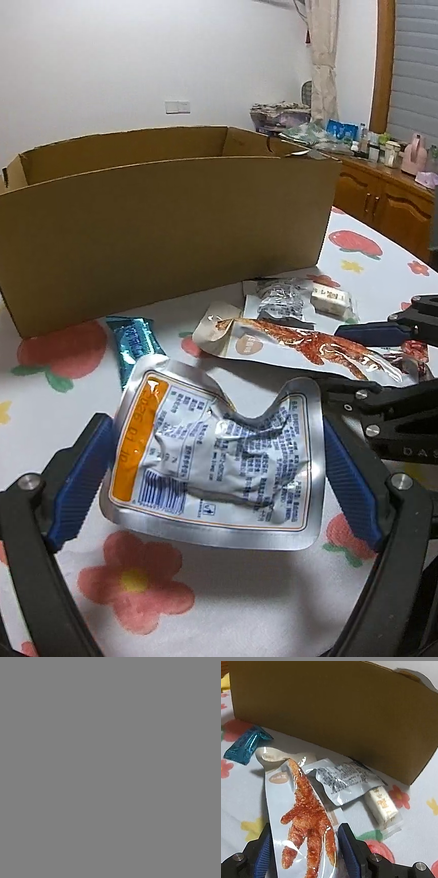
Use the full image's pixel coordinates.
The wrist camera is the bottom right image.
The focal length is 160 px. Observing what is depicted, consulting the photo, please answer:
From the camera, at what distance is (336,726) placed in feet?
0.614

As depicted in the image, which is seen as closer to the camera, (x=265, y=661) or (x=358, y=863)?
(x=358, y=863)

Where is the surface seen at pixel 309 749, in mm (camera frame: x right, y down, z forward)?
(-26, -26, 207)

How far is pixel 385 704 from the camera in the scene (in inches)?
5.78

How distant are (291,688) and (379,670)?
104mm

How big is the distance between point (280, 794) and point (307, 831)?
4.2 centimetres

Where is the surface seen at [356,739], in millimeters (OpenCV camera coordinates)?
(33, -37, 188)

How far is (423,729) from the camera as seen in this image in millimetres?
145

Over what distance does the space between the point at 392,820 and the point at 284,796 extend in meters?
0.103

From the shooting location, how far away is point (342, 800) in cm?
14.0

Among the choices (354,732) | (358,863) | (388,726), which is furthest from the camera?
(354,732)

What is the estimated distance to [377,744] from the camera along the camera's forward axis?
181mm

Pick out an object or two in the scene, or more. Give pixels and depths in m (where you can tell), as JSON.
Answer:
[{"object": "clear chicken-foot packet", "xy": [308, 822]}, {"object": "white wrapped sweet", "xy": [381, 805], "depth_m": 0.144}, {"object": "grey sachet", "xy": [346, 780], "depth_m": 0.152}, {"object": "teal bar", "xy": [246, 745], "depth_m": 0.168}]

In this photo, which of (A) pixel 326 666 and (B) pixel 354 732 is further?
(B) pixel 354 732

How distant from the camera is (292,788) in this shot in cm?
13.3

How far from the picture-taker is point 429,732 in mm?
144

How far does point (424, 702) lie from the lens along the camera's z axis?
127 millimetres

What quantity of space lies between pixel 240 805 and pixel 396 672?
0.635ft
